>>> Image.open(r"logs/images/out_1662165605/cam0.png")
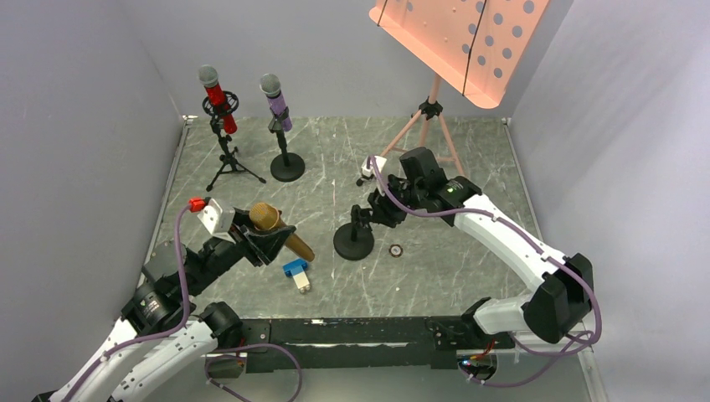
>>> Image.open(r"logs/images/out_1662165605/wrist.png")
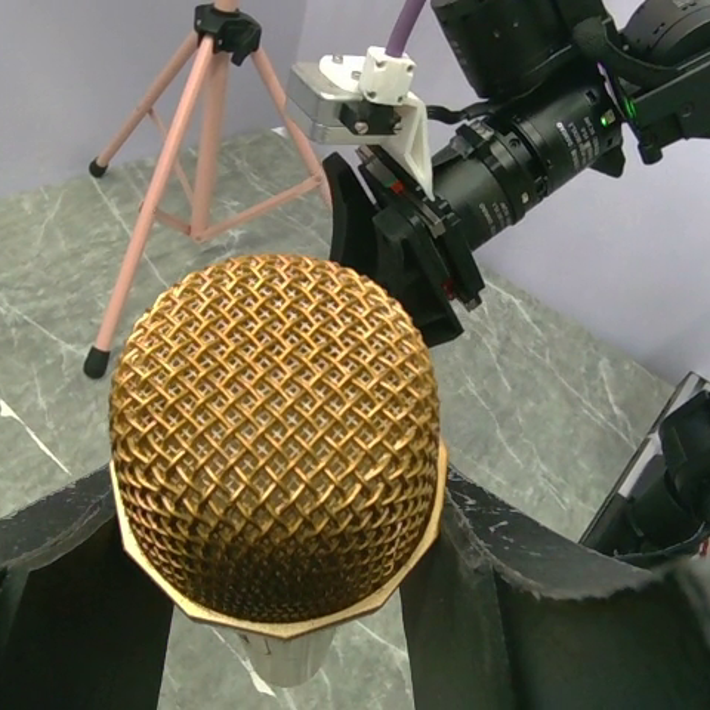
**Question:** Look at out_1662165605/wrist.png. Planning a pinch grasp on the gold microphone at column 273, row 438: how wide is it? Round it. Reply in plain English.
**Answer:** It measures about 2in.

